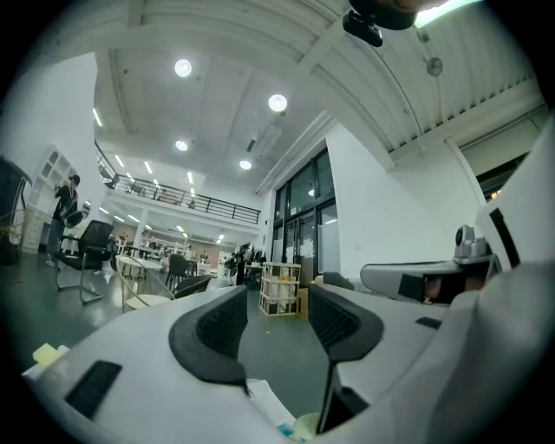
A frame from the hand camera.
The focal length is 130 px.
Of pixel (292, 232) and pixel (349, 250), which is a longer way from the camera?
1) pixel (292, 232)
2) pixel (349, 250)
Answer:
1
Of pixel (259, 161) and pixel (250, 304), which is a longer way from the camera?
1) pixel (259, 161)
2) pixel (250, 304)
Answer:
1
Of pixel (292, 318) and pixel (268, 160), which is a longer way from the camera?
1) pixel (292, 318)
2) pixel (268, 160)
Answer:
2
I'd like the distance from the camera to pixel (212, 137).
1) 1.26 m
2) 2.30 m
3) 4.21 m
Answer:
3
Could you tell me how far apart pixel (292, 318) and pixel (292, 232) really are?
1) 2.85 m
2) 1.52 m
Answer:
1
